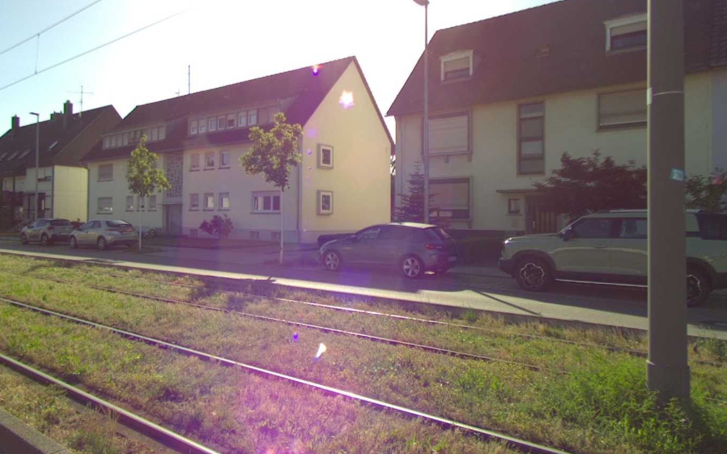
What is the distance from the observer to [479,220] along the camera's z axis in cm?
2356

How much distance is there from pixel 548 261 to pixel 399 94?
51.9ft

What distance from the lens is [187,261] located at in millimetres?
19946

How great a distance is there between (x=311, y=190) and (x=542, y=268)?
19.4m

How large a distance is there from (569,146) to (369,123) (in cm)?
1600

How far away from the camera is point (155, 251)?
2317 cm

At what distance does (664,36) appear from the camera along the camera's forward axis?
156 inches

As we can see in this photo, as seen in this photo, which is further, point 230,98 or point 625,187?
point 230,98

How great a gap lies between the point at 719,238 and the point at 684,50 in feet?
26.0

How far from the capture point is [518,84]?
22679 mm

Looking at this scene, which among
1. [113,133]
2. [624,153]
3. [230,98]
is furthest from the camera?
[113,133]

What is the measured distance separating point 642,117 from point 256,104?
68.2 ft

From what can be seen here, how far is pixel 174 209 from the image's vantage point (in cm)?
3637

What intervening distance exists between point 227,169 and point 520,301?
25231 mm

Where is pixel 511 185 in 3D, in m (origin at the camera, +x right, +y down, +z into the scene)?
(6.06, -1.71, 22.80)

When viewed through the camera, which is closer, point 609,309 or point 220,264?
point 609,309

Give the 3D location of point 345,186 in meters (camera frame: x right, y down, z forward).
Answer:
(-1.16, -2.42, 32.89)

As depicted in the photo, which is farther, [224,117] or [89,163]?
[89,163]

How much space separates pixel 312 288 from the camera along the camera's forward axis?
1207 cm

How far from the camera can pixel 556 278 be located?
40.6ft

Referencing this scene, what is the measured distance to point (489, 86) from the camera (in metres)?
23.5

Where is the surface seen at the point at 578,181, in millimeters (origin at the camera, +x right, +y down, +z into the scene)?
(6951, -1488, 18245)

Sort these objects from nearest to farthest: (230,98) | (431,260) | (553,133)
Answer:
1. (431,260)
2. (553,133)
3. (230,98)
